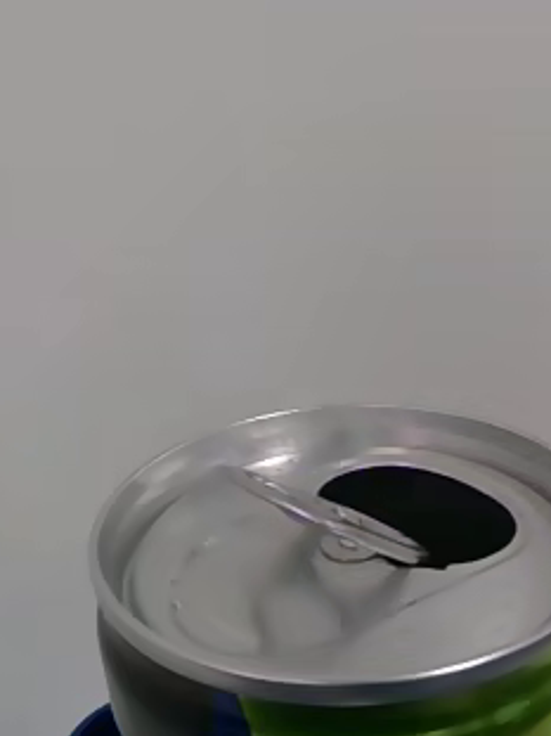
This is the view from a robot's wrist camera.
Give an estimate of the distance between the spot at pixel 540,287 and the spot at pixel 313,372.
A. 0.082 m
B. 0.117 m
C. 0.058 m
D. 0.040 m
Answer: B. 0.117 m
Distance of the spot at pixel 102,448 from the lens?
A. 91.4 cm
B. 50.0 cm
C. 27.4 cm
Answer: C. 27.4 cm
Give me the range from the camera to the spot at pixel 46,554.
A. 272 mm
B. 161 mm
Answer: A. 272 mm
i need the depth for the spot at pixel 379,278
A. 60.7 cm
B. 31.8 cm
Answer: B. 31.8 cm
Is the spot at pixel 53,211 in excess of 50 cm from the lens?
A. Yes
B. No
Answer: B. No
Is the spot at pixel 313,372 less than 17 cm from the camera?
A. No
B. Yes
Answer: A. No
